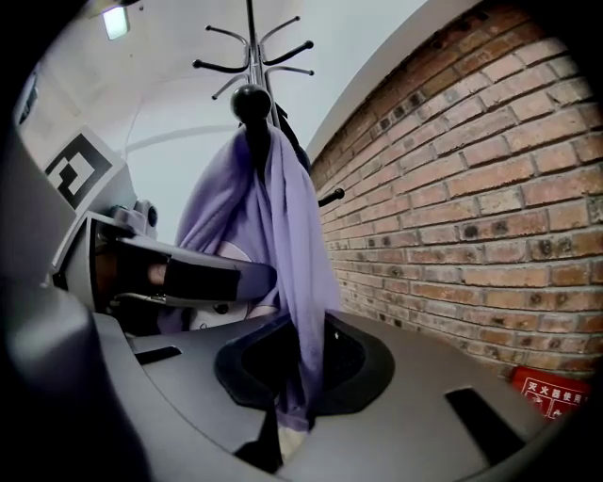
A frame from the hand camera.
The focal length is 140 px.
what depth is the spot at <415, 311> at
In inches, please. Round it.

16 in

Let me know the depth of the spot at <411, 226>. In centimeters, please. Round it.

39 cm

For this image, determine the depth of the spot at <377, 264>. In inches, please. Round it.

22 in

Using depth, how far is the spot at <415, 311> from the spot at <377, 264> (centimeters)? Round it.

23 cm

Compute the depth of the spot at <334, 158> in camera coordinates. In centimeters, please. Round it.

67 cm

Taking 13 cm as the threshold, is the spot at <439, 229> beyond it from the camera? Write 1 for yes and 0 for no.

1

